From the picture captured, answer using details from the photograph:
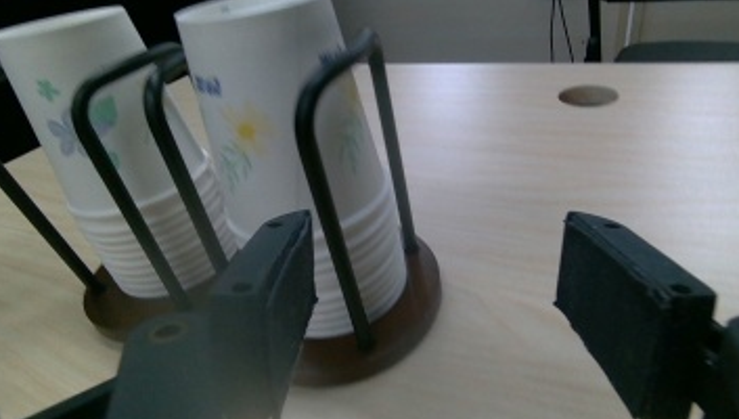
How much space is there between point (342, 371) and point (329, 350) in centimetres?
1.2

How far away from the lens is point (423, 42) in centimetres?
160.3

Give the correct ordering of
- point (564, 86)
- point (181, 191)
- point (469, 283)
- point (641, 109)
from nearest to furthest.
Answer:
point (181, 191), point (469, 283), point (641, 109), point (564, 86)

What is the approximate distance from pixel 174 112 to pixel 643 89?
0.37 meters

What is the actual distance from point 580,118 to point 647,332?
0.33 metres

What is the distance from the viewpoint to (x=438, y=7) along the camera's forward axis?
150.5 cm

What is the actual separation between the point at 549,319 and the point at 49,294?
0.967ft

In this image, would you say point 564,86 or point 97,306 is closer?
point 97,306

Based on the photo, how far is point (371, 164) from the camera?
0.19 m

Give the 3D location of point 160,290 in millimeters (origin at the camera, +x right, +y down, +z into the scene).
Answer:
(-110, 42, 245)

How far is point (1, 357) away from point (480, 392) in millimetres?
252

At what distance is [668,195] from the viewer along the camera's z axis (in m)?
0.26

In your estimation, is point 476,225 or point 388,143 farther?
point 476,225

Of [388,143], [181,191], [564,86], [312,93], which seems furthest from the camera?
[564,86]

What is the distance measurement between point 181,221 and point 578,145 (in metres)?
0.27

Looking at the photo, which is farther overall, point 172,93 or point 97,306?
point 172,93

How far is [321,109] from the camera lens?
15.9cm

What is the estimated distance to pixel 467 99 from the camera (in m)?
0.42

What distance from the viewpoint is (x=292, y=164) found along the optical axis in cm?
16.2

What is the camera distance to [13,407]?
0.22m

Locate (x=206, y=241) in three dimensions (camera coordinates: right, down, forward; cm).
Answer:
(-6.8, 1.4, 19.4)

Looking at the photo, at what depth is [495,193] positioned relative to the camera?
11.49 inches

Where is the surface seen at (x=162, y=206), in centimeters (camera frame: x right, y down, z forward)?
(-9.9, -0.1, 22.4)
